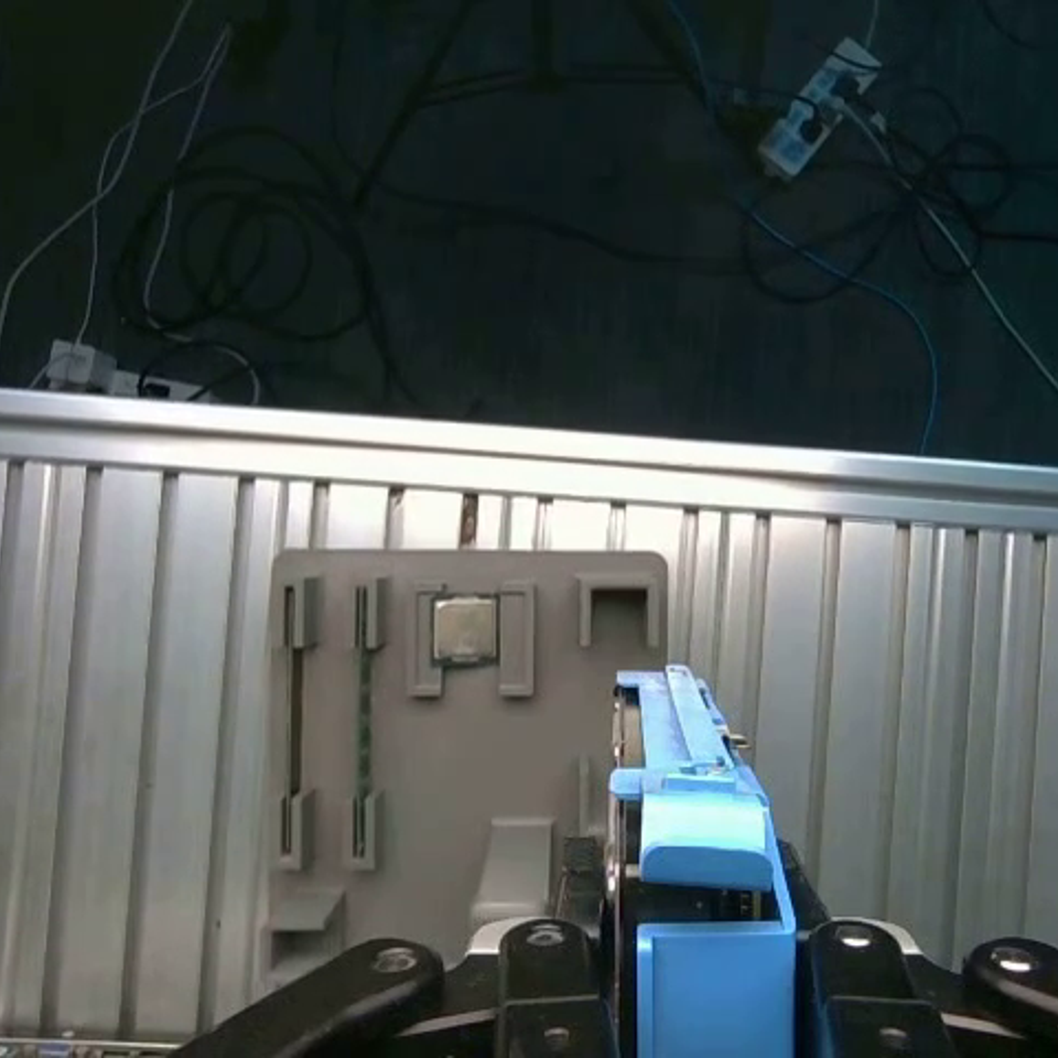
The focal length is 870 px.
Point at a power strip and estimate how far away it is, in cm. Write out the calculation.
Pixel: (845, 76)
Endpoints: (767, 173), (865, 50)
Apparent size = √((865 - 767)² + (173 - 50)²) = 157 px
Actual size ≈ 25.0 cm
Depth = focal length × actual size / apparent size = 870 × 25.0 / 157 = 138.5 cm
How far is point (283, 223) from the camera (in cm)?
129.6
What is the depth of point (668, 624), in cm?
47.6
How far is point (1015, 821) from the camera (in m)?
0.485
